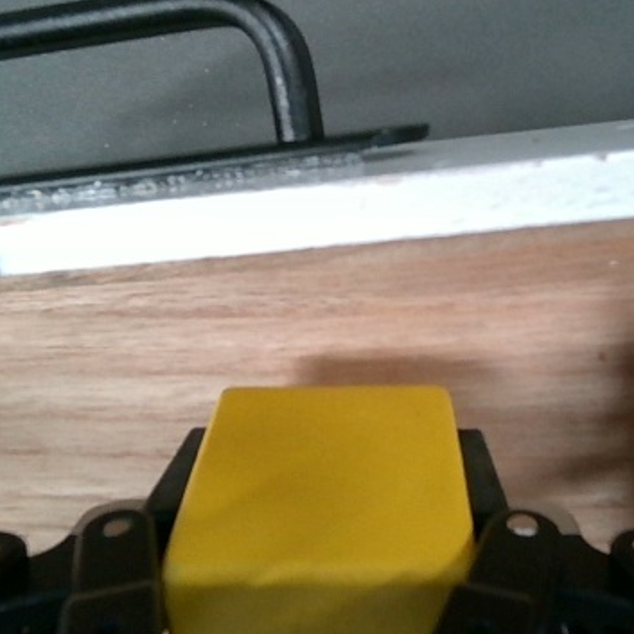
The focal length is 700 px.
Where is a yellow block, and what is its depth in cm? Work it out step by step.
Location: (324, 532)
Opposite edges: (176, 521), (471, 521)
Size in pixels = 471 - 176 = 295 px
True size ~ 4.8 cm
Distance from the camera = focal length * true size / size in pixels = 700 * 4.8 / 295 = 11.4 cm
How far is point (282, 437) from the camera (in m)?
0.131
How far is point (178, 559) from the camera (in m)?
0.106
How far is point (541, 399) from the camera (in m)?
0.164
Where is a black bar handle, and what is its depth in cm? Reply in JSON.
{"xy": [185, 6], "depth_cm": 12.3}
